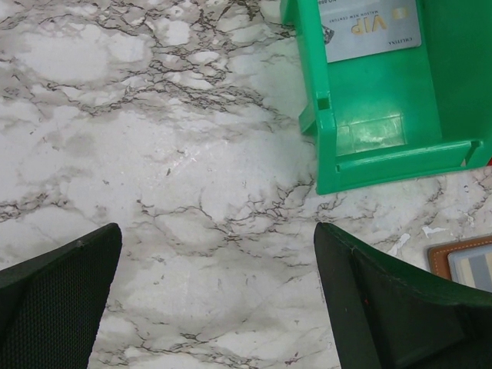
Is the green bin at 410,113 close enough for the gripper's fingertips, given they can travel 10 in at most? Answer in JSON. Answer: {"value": true}
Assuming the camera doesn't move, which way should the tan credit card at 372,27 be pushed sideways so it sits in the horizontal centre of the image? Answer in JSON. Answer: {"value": "left"}
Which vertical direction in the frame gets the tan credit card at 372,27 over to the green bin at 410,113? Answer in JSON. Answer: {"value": "down"}
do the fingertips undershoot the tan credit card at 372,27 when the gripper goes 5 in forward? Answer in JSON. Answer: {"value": true}
